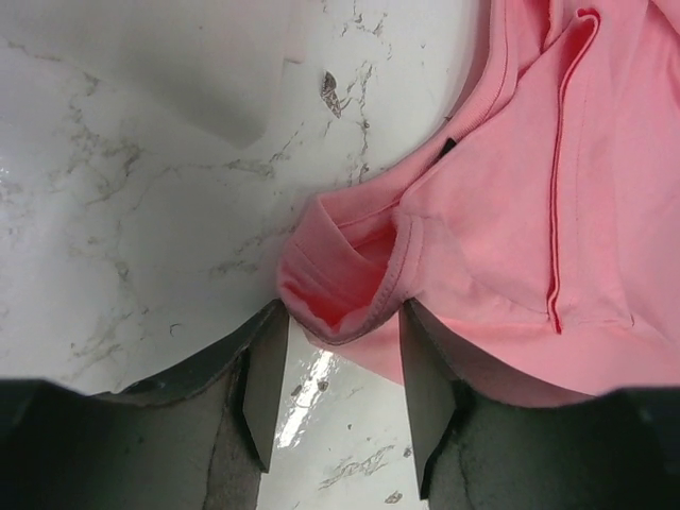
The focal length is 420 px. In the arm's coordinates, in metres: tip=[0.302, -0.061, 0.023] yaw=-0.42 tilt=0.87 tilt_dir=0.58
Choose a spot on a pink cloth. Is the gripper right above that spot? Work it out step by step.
Pink cloth: pixel (534, 238)
Spot straight below the gripper: (334, 305)
Gap right in the image ≈ 0.117 m
Gap up in the image ≈ 0.015 m
Image right, in the arm's axes = (cos(yaw), sin(yaw)) = (cos(-0.42), sin(-0.42)) = (0.913, -0.408)
Image up, in the arm's axes = (-sin(yaw), cos(yaw)) = (0.408, 0.913)
Move = gap right * image right + gap up * image up = 0.117 * (0.913, -0.408) + 0.015 * (0.408, 0.913) = (0.113, -0.034) m
Goal = tip + move = (0.302, -0.061) + (0.113, -0.034) = (0.415, -0.095) m
Length of the move = sqrt(0.113^2 + (-0.034)^2) = 0.118 m
Lined up (within 0.02 m)? 0.118 >= 0.02, so no
